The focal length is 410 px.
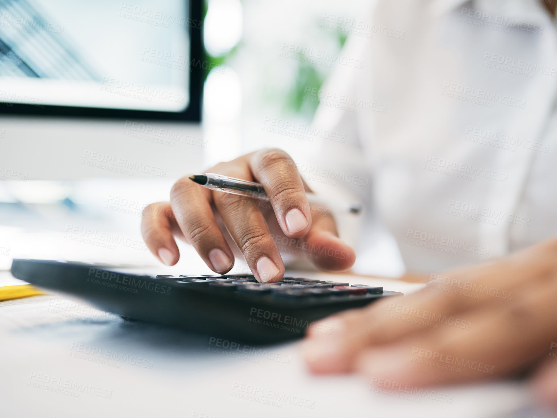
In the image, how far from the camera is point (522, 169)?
0.53 metres

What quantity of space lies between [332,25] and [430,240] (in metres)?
1.52

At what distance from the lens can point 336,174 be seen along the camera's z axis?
68 cm

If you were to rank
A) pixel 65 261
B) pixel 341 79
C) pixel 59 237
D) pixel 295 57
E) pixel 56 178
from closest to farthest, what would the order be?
1. pixel 65 261
2. pixel 59 237
3. pixel 56 178
4. pixel 341 79
5. pixel 295 57

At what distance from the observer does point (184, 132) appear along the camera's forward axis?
70 centimetres

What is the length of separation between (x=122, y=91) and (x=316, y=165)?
13.1 inches

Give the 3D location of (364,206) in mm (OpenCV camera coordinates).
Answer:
(150, -4, 705)

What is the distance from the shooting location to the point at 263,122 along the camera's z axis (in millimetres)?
1966

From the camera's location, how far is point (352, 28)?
1.74 metres

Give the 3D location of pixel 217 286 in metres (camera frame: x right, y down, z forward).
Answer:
(-0.03, 0.04, 0.23)

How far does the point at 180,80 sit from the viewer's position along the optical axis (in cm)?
70

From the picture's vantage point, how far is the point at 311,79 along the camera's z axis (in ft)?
6.14

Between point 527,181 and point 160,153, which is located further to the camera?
point 160,153

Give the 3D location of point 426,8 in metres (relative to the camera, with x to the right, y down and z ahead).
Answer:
(0.25, -0.33, 0.68)

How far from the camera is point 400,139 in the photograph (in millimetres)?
634

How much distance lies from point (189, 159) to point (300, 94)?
1.26 m

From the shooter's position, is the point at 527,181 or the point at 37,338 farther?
the point at 527,181

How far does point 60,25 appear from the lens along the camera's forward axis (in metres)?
0.59

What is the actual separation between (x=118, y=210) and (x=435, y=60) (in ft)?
1.80

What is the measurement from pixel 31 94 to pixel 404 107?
0.56 meters

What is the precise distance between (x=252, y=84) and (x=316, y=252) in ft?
5.59

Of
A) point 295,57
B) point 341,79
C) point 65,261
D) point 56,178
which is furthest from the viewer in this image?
point 295,57
